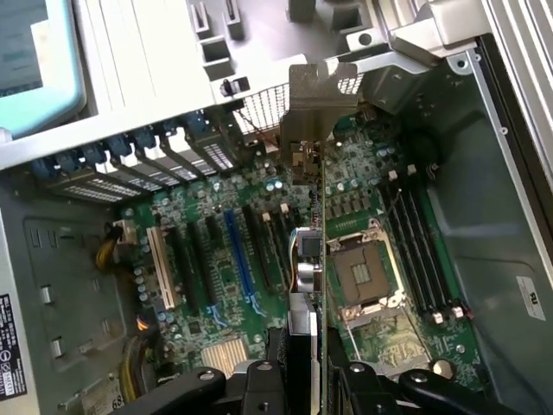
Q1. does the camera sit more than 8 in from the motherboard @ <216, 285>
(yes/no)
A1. Yes.

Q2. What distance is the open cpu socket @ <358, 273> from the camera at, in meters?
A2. 0.352 m.

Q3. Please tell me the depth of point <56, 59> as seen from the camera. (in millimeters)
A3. 385 mm.

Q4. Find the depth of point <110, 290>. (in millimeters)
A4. 327 mm.

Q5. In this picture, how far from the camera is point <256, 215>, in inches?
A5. 14.3 in.

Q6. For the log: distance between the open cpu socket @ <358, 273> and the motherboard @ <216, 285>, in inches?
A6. 5.9 in.

